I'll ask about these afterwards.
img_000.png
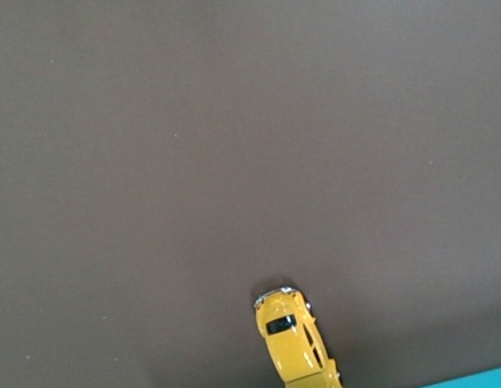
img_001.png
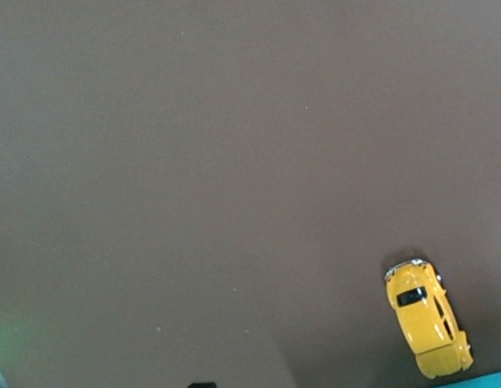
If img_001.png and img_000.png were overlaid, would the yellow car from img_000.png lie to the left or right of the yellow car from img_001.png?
left
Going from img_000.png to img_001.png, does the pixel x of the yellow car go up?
yes
